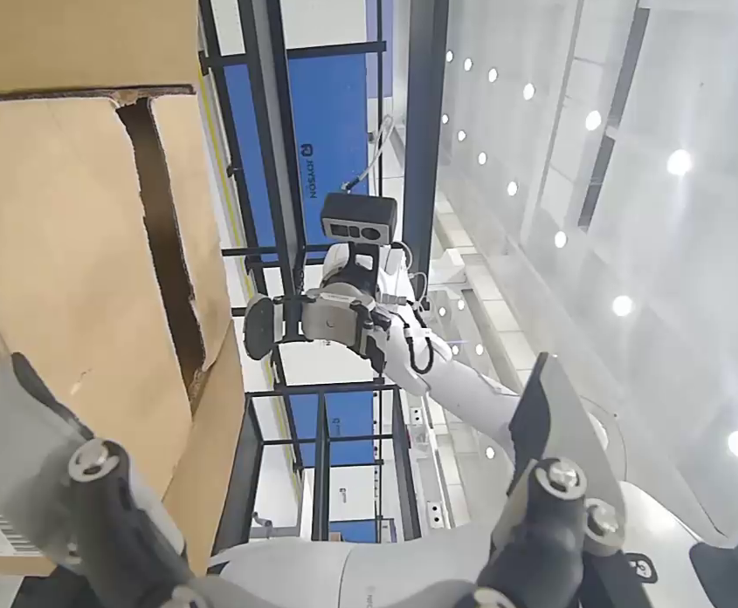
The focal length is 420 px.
(1) distance from camera to the spot at pixel (574,94)?
Solution: ~5.19 m
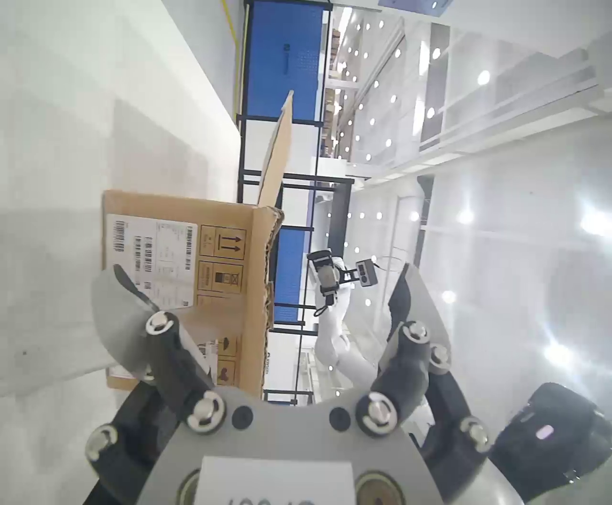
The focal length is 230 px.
(2) distance from camera to the spot at pixel (261,181)?
Solution: ~0.23 m
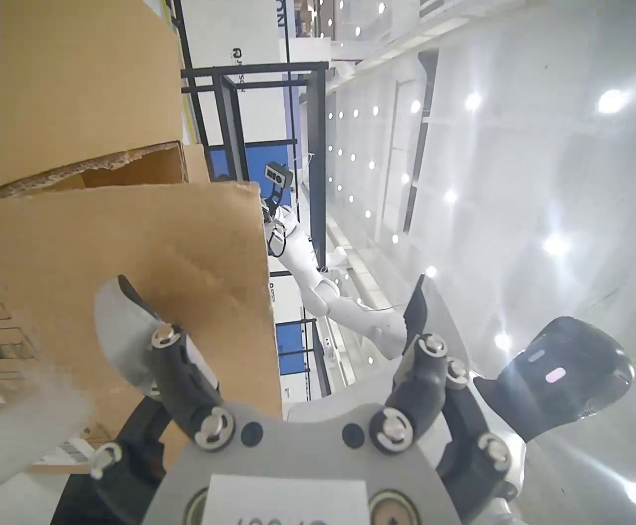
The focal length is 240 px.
(3) distance from camera to the spot at pixel (390,57)?
Solution: ~4.48 m
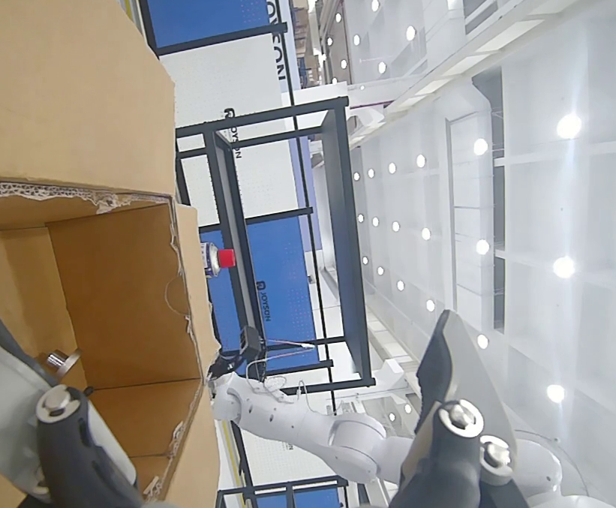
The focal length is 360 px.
(4) distance from camera to the spot at pixel (614,246)?
Solution: ~4.11 m
